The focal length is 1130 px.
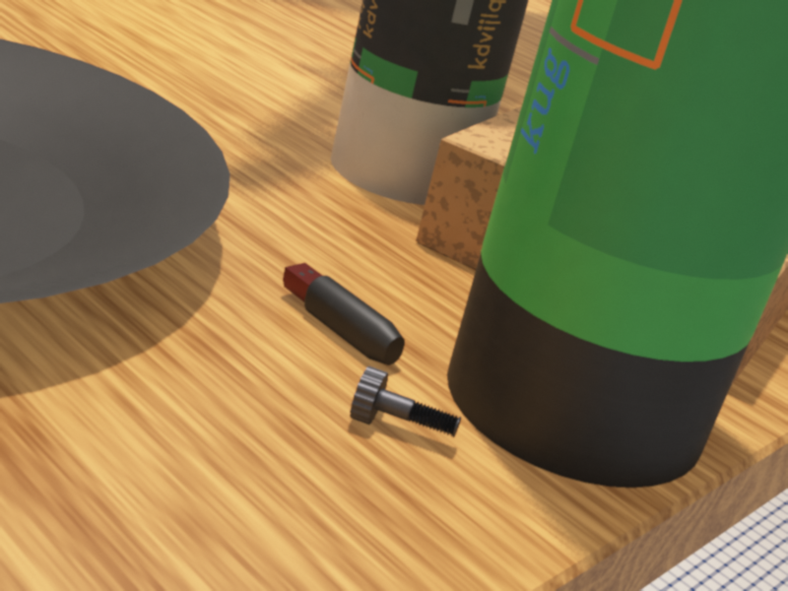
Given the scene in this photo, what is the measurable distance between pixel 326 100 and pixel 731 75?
28.8cm

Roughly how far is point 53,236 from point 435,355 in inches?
4.70

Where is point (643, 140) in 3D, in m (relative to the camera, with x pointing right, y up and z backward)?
(0.056, 0.035, -0.253)

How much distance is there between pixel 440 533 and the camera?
26.5 cm

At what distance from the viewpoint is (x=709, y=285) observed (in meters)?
0.27

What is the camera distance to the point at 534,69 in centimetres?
28.2

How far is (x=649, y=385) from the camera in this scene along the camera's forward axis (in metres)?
0.28

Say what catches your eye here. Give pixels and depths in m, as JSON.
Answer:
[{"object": "plug", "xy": [345, 313], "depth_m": 0.324}]

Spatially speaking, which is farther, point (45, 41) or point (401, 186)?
point (45, 41)

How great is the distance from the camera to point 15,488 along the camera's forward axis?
24.7 centimetres

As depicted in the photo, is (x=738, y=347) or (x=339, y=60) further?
(x=339, y=60)

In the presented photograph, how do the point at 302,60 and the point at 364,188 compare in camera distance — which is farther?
the point at 302,60

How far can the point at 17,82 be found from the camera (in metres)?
0.41

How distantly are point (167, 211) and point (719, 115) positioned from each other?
0.17 m

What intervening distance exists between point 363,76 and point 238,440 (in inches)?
7.21

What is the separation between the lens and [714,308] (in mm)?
273

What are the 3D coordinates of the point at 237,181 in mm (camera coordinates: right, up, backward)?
(-57, 41, -412)

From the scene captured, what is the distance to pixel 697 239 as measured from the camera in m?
0.26
